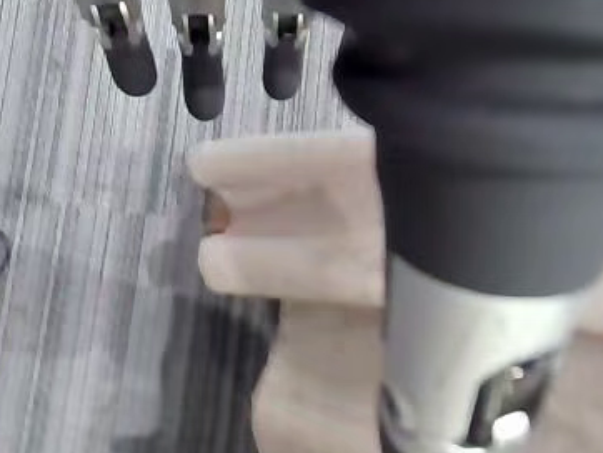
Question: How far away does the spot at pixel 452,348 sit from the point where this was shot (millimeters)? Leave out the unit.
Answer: 70

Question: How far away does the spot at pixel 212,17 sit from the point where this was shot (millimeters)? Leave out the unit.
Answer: 153

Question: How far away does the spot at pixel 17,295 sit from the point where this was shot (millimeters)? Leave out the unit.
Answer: 532

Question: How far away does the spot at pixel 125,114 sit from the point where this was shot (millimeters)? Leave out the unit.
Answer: 582

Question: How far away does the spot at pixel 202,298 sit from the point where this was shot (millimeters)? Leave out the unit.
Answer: 646

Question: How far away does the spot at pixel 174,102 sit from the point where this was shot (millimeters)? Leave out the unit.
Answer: 614

